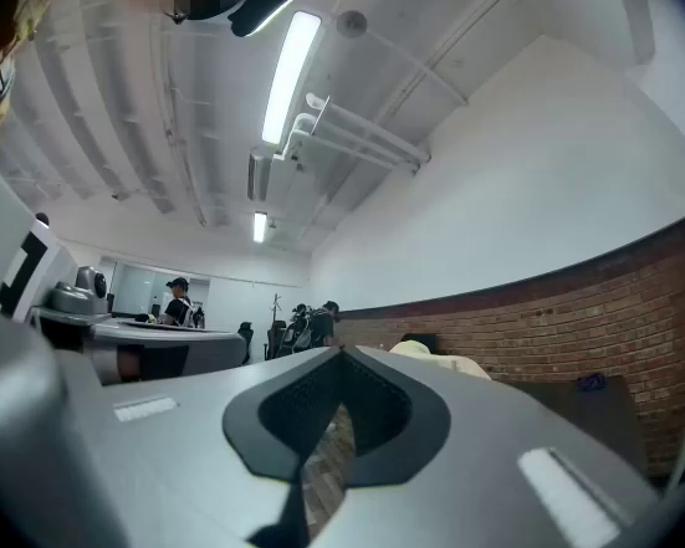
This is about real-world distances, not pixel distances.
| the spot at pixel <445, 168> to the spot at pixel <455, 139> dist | 30 cm |
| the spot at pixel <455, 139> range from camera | 131 cm |
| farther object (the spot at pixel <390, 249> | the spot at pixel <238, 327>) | the spot at pixel <238, 327> |
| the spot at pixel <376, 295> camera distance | 231 cm |
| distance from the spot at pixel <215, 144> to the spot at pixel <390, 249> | 277 cm |
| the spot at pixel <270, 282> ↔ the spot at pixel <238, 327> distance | 129 cm |
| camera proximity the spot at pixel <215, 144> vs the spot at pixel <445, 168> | the spot at pixel <445, 168> |
